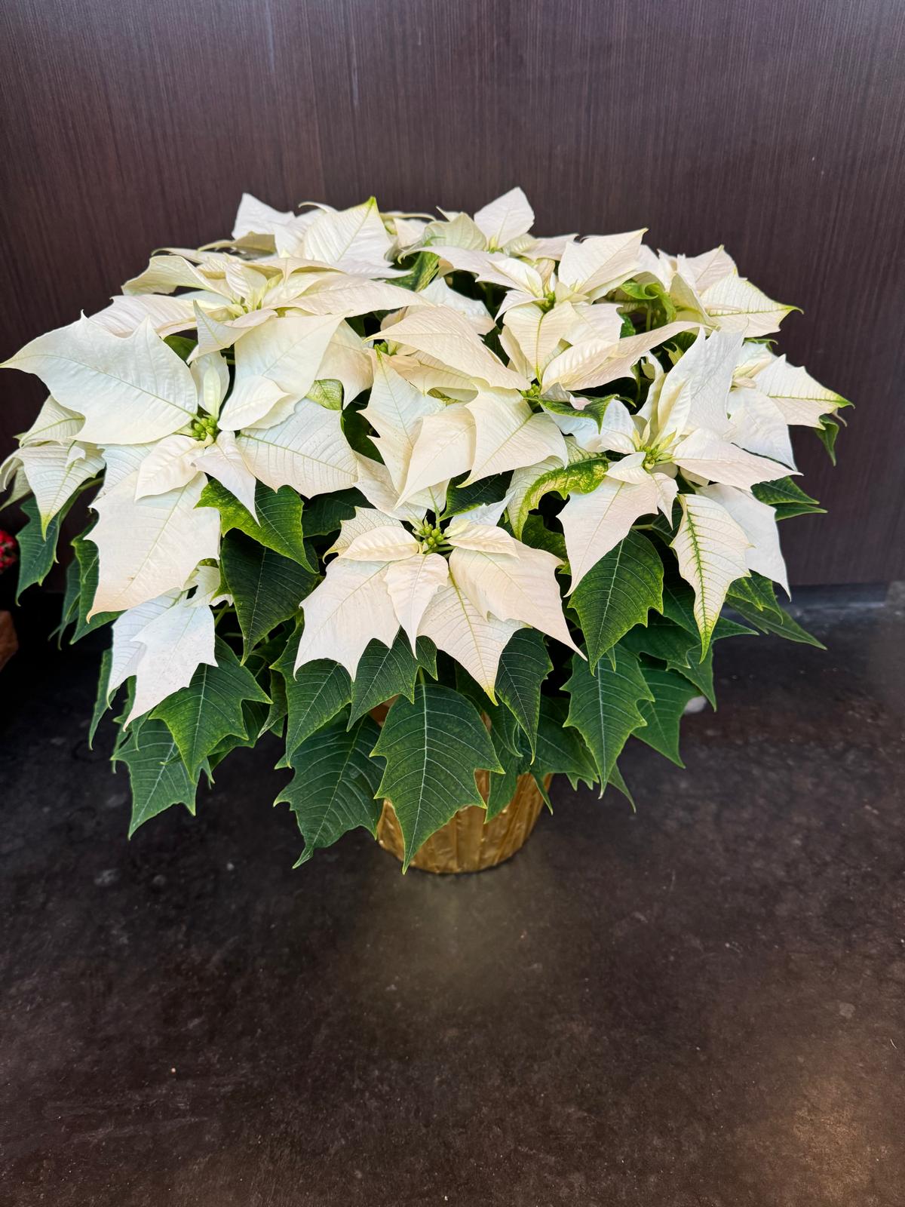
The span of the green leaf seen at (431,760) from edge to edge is 8.2cm.
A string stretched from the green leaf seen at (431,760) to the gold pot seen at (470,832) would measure 20.0cm.
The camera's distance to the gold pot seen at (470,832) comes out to 81.7cm.
